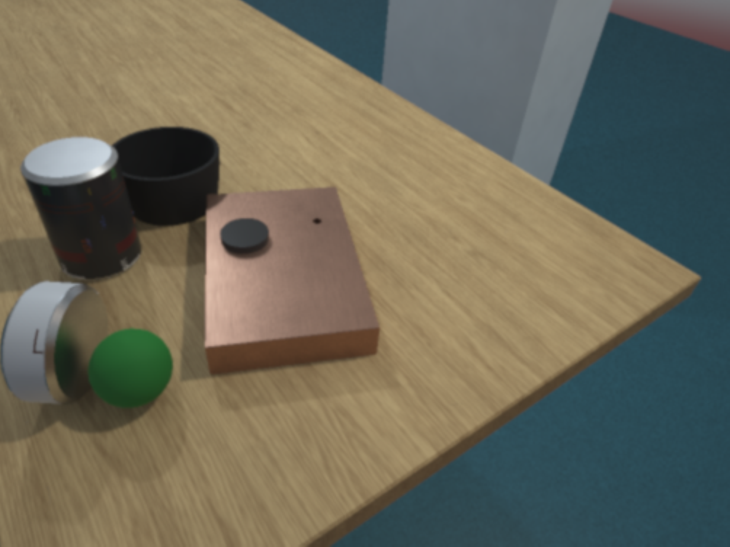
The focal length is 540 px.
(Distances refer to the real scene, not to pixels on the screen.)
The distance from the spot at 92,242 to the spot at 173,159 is 0.184 metres.
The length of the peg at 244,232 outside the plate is 0.008 metres.
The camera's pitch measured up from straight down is 48°.
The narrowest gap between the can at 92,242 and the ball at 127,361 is 0.108 metres.
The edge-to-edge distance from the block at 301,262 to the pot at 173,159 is 0.005 metres.
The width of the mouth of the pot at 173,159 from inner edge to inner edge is 0.104 metres.
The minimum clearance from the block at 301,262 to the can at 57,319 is 0.074 metres.
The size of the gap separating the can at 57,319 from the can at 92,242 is 0.065 metres.
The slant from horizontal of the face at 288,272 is 0°.
